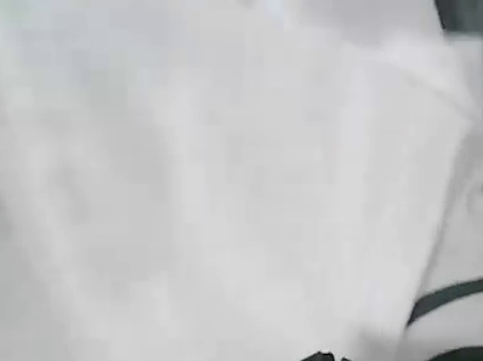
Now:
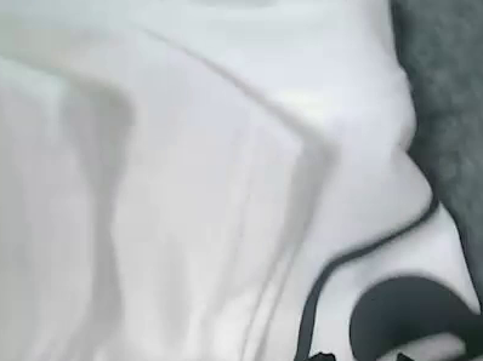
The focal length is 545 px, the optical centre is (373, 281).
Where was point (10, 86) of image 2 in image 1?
out of view
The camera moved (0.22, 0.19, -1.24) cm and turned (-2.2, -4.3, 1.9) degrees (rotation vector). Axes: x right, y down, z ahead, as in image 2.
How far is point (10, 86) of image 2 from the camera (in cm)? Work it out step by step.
Same point in image 1: out of view, so can't triangulate
Depth by eye ≈ 13.6 cm
